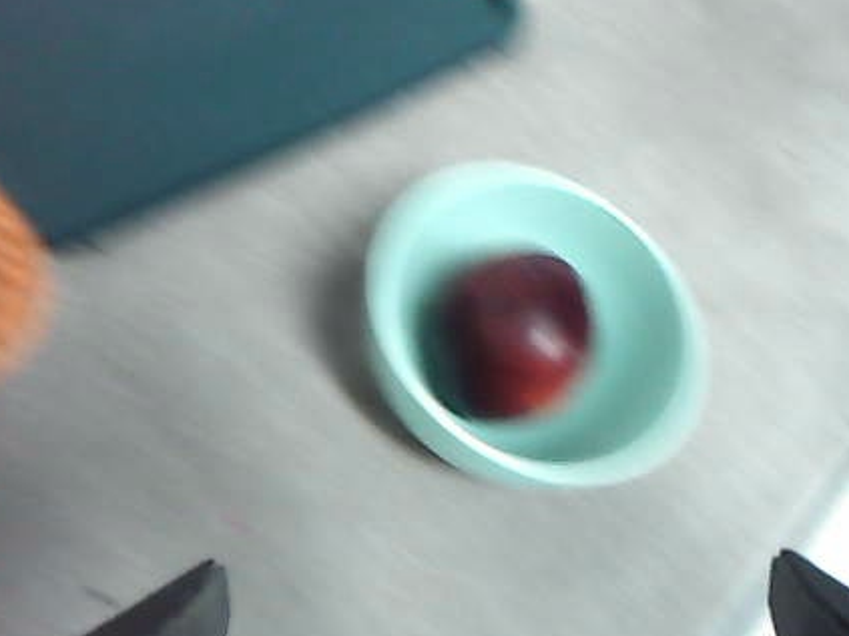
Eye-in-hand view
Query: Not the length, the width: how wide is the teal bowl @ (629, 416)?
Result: 123 mm
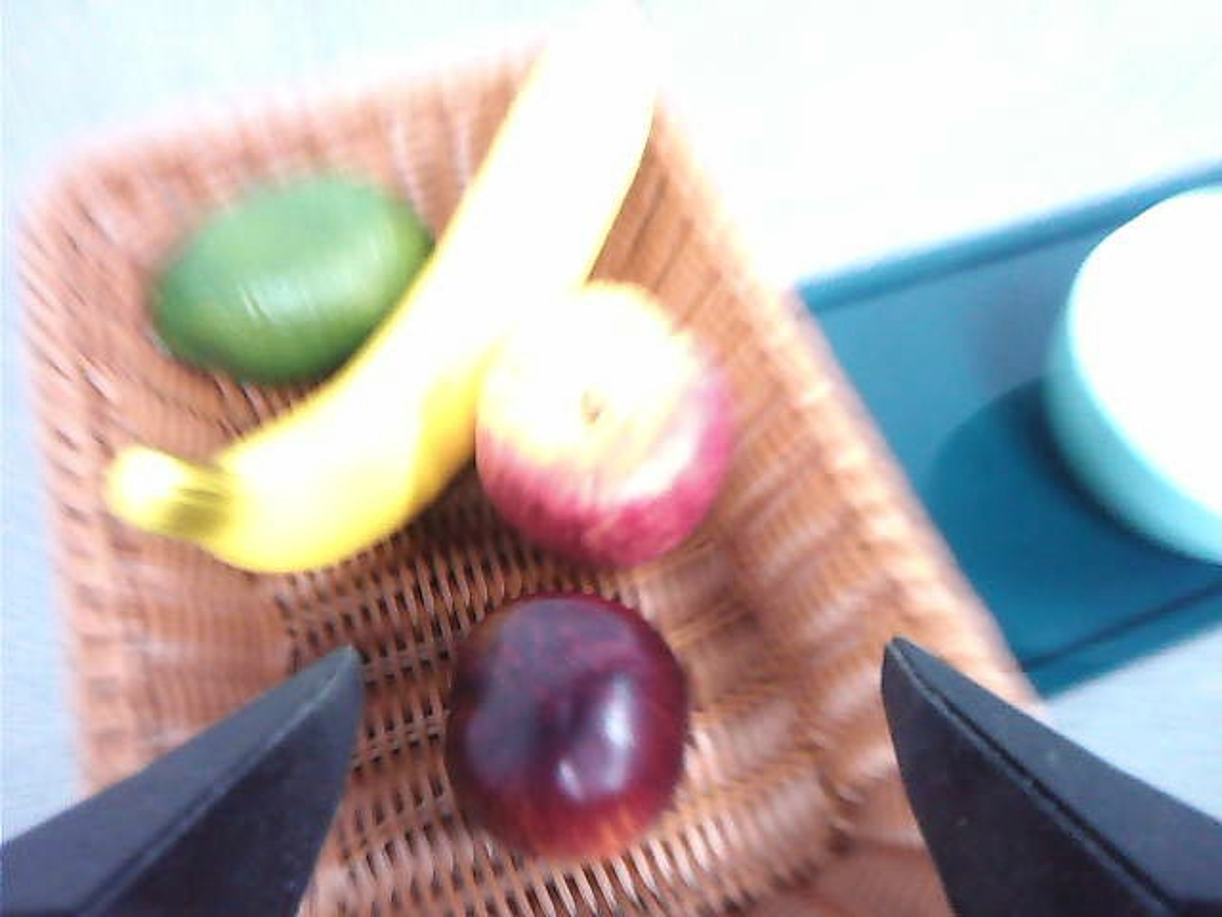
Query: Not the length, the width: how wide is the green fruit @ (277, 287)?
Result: 73 mm
